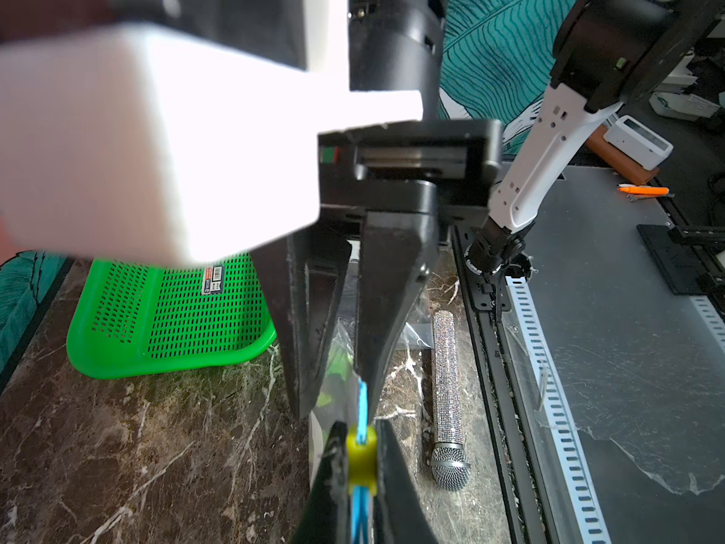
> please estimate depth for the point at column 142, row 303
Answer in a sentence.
In camera coordinates, the point at column 142, row 303 has a depth of 505 millimeters.
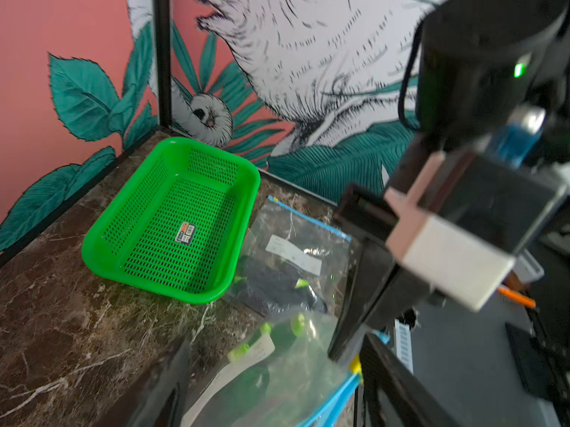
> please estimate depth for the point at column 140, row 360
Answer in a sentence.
In camera coordinates, the point at column 140, row 360 has a depth of 433 millimeters.
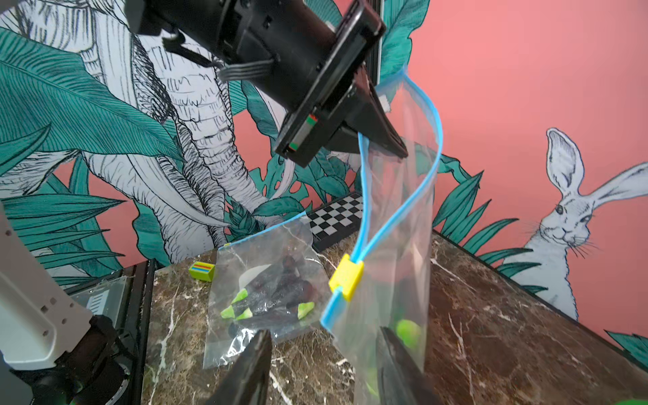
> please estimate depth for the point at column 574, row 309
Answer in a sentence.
In camera coordinates, the point at column 574, row 309 has a depth of 436 millimeters.
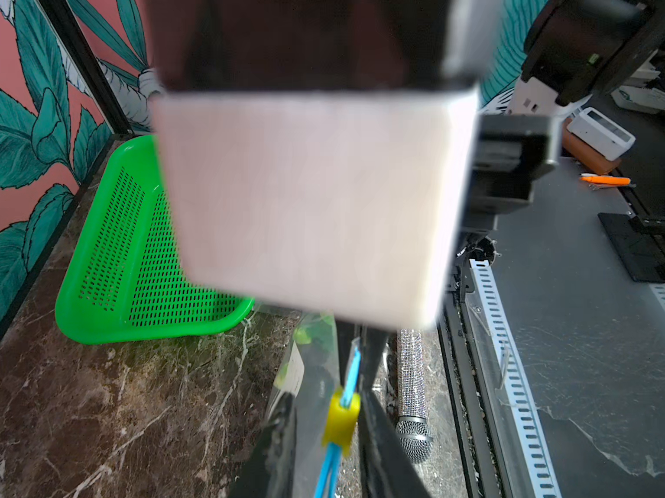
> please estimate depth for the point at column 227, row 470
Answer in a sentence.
In camera coordinates, the point at column 227, row 470 has a depth of 395 millimeters.
